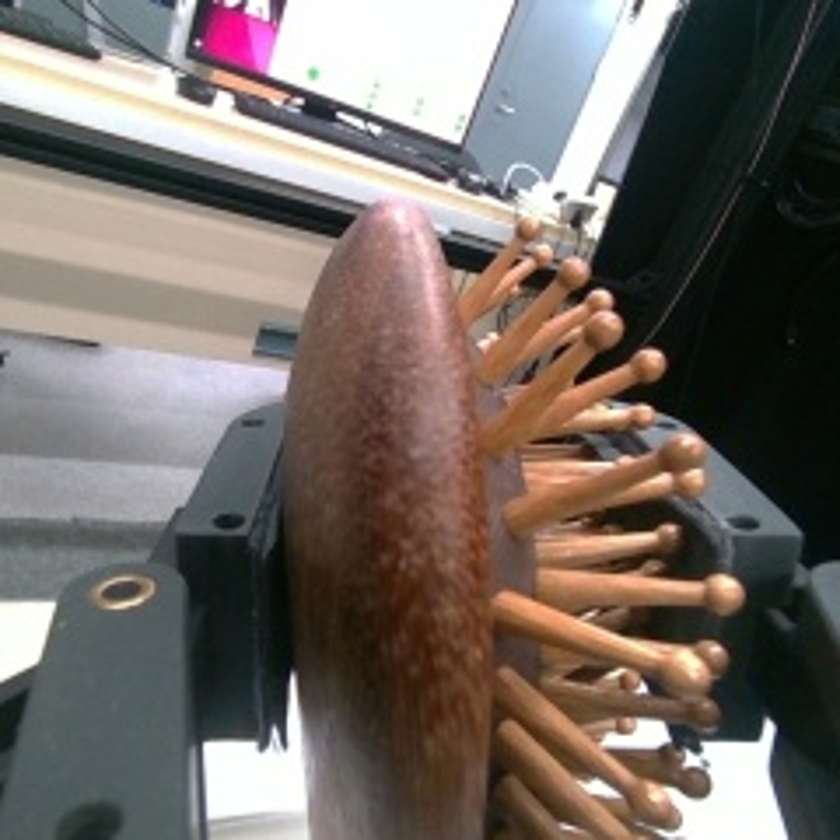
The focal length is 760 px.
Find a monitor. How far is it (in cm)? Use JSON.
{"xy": [383, 61], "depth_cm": 155.0}
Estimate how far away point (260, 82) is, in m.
1.51
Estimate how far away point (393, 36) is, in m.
1.53
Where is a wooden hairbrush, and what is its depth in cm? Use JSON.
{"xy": [470, 593], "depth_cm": 6.7}
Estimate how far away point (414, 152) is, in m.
1.59
